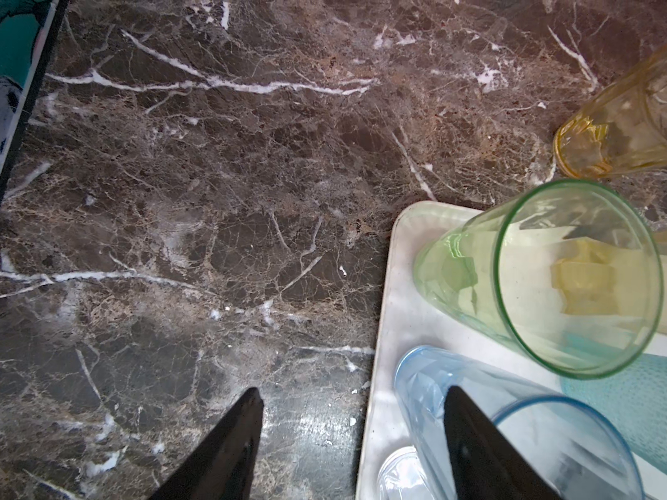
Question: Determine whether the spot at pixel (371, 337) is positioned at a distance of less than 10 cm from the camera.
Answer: no

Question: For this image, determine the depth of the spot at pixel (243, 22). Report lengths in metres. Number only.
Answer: 0.270

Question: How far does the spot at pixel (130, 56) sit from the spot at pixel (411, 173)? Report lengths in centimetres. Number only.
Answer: 27.6

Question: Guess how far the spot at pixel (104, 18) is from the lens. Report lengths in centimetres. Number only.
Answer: 26.5

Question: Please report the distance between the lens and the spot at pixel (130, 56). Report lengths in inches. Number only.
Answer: 10.4

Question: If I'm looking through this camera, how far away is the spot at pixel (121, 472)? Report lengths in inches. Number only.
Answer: 9.4

